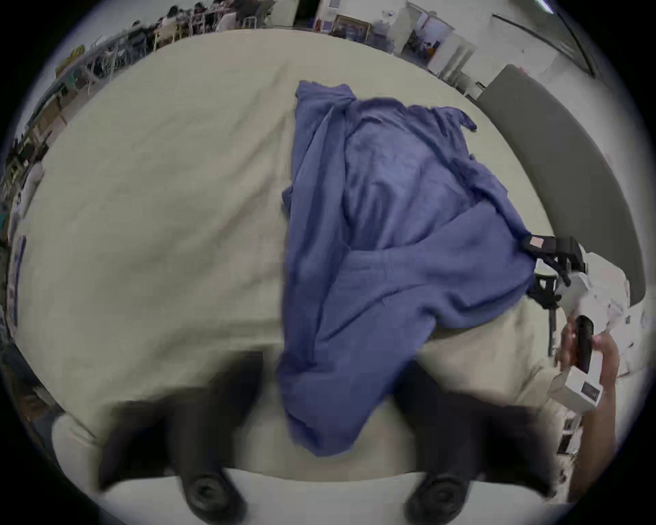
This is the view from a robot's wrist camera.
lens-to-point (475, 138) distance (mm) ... 366
